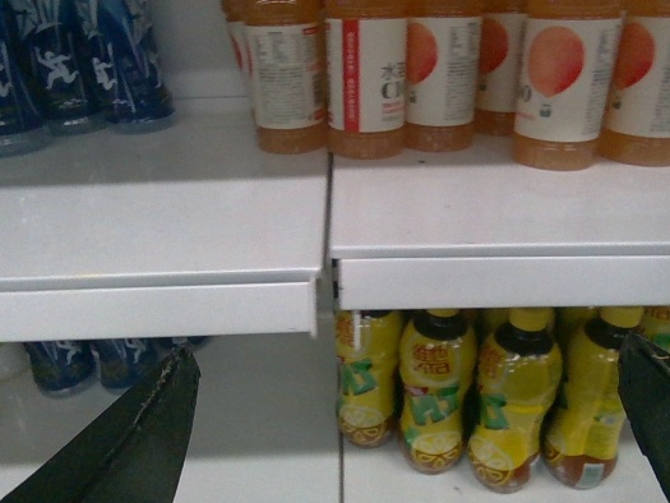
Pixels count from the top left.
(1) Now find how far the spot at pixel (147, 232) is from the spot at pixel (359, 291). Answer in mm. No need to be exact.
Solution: 148 millimeters
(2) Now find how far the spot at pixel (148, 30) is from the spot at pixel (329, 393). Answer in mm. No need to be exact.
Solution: 432 millimeters
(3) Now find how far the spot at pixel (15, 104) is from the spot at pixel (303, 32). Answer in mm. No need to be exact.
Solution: 271 millimeters
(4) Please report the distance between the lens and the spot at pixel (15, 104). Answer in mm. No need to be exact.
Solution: 469 millimeters
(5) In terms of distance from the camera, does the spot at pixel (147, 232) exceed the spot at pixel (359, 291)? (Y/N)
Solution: Y
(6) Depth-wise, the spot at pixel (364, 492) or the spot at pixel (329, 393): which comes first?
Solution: the spot at pixel (364, 492)
